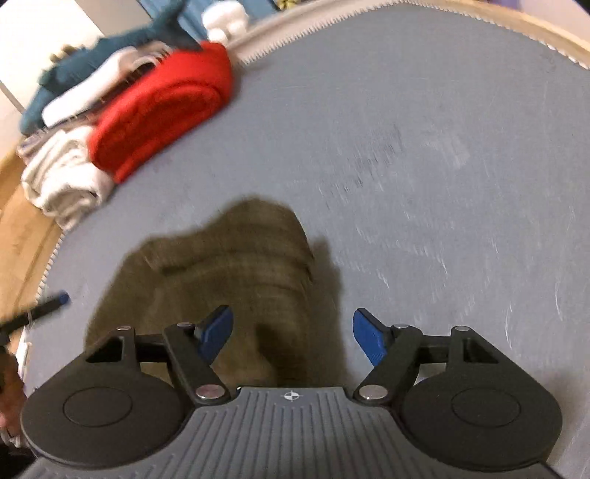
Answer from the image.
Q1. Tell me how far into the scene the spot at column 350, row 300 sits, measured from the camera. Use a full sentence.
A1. The spot at column 350, row 300 sits 10.0in from the camera.

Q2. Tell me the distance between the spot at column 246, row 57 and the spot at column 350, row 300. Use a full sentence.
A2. The 3D distance between the spot at column 246, row 57 and the spot at column 350, row 300 comes to 50.6in.

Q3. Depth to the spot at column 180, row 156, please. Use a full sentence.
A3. The distance from the camera to the spot at column 180, row 156 is 28.4in.

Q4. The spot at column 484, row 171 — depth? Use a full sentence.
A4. The distance between the lens and the spot at column 484, row 171 is 9.5in.

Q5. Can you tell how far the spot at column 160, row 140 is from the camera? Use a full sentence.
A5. The range from the camera to the spot at column 160, row 140 is 33.0in.

